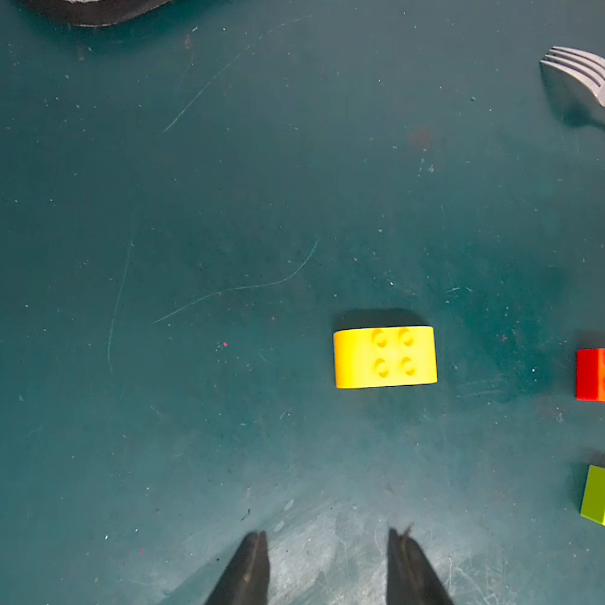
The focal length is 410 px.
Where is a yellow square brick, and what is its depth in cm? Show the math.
Location: (381, 358)
Opposite edges: (335, 359), (434, 354)
Span in pixels = √((434 − 335)² + (359 − 354)²) = 99 px
True span ≈ 5.9 cm
Depth = focal length × true span ÷ span in pixels = 410 × 5.9 ÷ 99 = 24.4 cm
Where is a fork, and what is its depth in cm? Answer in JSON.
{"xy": [579, 64], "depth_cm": 29.1}
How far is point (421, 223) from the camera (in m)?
0.270
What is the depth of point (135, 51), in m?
0.249
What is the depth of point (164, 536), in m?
0.223
